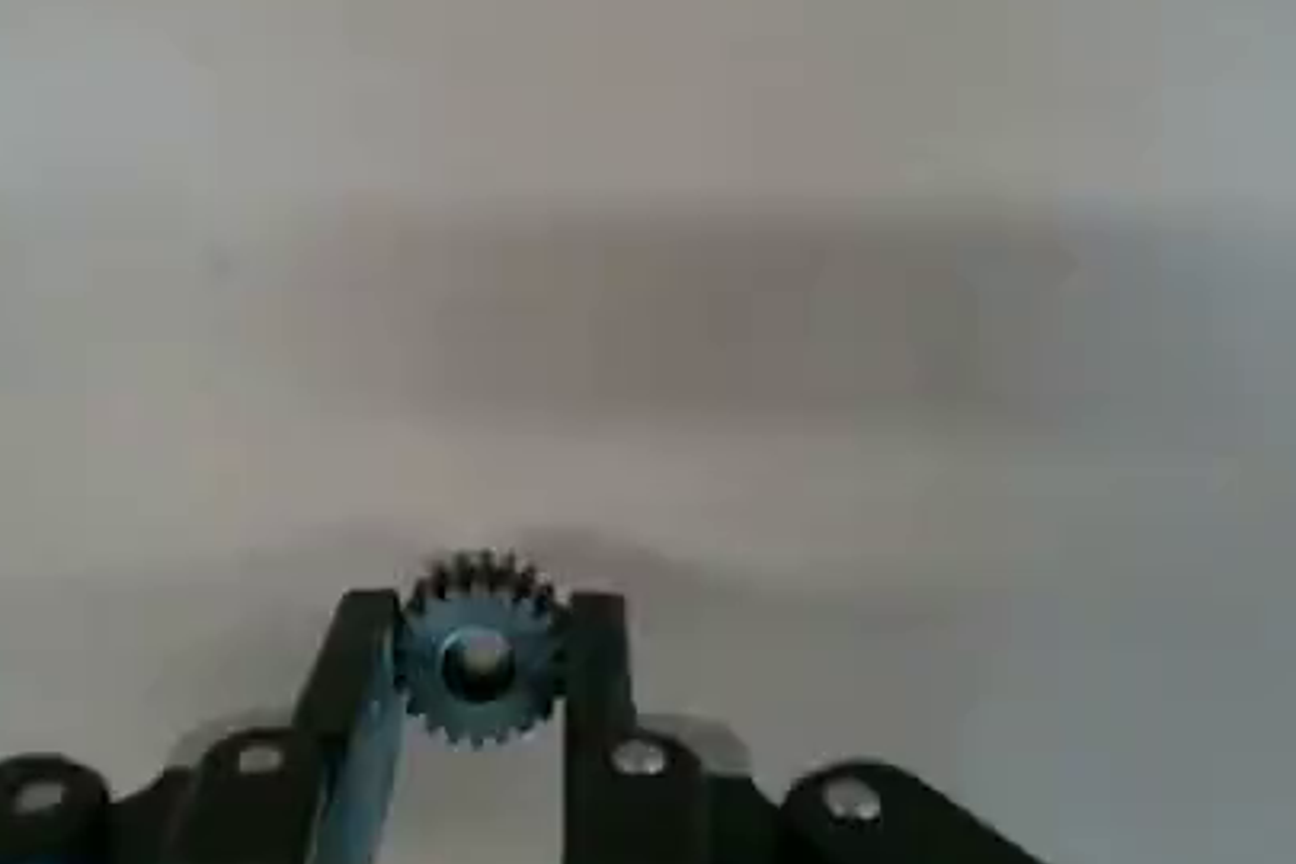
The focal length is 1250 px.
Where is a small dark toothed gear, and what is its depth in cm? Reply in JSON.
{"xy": [478, 625], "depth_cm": 14.6}
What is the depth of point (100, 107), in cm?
17.9
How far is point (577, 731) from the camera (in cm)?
11.7
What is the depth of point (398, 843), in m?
0.184
